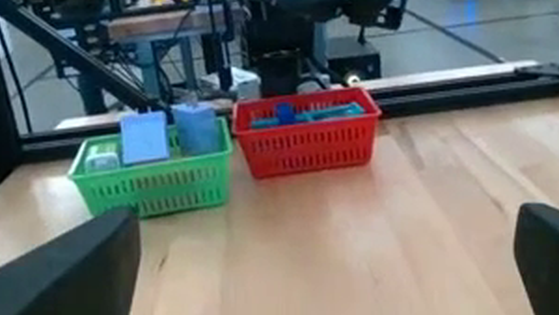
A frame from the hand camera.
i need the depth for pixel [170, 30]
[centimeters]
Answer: 200.7cm.
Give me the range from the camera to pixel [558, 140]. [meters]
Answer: 0.636m.
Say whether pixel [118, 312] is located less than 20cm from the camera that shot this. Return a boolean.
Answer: True
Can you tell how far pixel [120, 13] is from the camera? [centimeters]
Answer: 203.9cm.
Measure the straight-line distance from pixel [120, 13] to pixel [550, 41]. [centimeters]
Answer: 312.1cm.
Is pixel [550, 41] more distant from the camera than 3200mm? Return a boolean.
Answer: True
